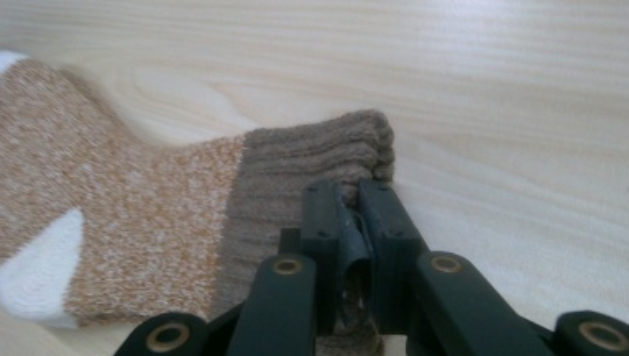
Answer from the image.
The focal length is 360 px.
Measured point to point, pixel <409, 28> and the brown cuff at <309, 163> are 4.4 inches apart.
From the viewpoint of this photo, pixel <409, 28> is 7.9 inches away.
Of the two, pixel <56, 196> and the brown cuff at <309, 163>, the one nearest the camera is the brown cuff at <309, 163>.
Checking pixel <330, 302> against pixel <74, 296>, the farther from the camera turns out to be pixel <74, 296>.
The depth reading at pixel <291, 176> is 5.7 inches.
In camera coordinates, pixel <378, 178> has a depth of 5.2 inches.
